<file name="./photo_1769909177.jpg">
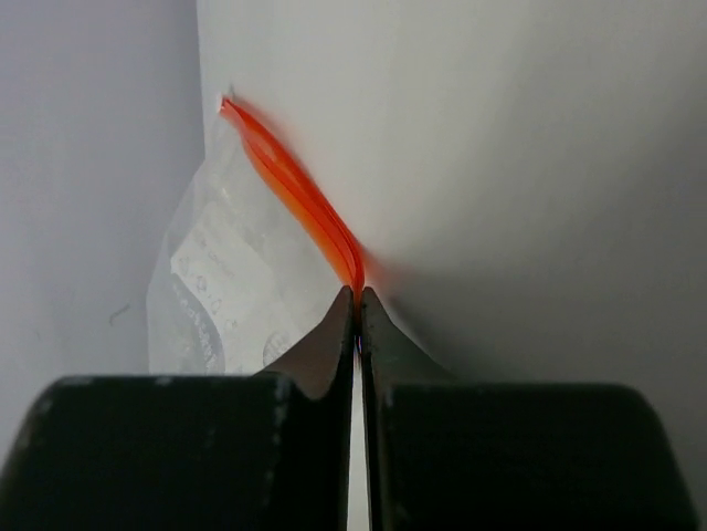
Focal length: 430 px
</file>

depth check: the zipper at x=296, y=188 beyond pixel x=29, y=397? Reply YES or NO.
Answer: NO
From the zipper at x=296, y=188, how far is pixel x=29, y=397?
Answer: That's roughly 0.551 m.
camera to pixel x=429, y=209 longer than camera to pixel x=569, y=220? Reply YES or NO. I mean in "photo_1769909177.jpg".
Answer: YES
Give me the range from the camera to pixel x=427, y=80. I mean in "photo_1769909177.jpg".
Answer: I'd say 0.102 m.
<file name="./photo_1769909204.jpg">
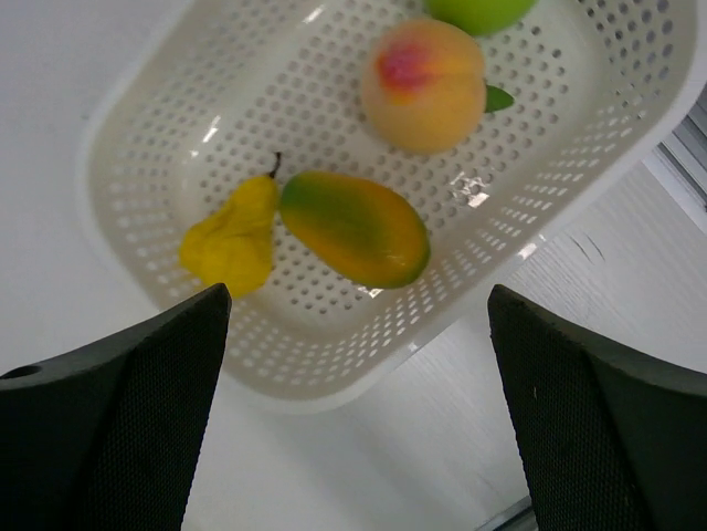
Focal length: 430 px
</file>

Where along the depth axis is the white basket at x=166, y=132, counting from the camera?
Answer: Approximately 0.301 m.
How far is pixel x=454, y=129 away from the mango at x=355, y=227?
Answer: Just about 0.082 m.
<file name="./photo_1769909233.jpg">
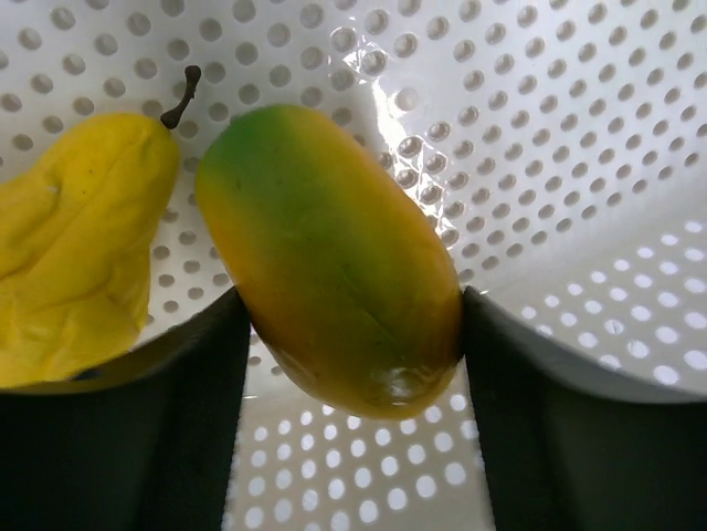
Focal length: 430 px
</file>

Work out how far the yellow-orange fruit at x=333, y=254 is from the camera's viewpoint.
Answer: The camera is 0.118 m from the yellow-orange fruit at x=333, y=254.
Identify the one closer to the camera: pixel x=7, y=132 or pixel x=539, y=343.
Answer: I'd say pixel x=539, y=343.
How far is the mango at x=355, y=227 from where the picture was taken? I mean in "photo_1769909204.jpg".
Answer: Roughly 0.269 m.
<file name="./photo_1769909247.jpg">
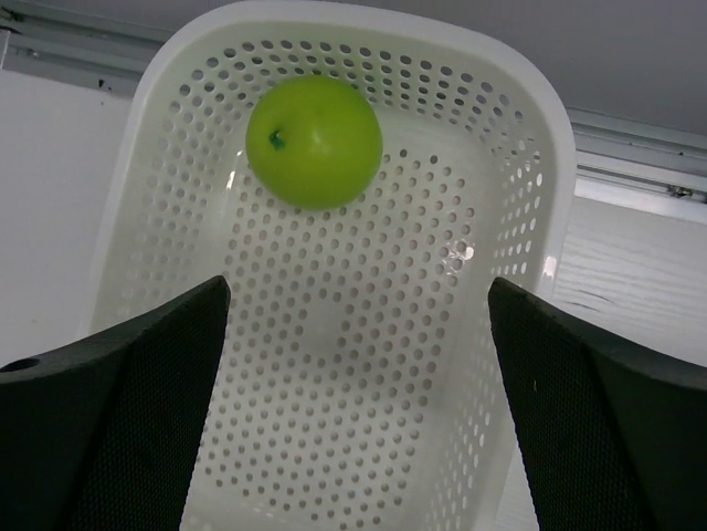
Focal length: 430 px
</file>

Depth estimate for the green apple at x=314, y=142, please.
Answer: Estimated at 0.234 m.
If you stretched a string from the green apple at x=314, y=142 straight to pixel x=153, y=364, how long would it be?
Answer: The distance is about 0.166 m.
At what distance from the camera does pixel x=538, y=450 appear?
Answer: Close to 0.102 m.
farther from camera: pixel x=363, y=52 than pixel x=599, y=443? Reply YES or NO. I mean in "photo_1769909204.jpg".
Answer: YES
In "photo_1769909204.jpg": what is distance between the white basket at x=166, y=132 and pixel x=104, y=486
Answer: I'd say 0.279 m.
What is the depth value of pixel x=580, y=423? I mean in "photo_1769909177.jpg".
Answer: It's about 0.039 m away.
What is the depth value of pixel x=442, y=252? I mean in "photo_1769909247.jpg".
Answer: About 0.290 m.
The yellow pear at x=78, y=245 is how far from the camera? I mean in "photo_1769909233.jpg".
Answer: It's about 0.117 m away.
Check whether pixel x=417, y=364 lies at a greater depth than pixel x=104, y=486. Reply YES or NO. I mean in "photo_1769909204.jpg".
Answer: YES
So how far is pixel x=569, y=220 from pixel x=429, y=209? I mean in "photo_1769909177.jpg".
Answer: Around 0.042 m, point to point.
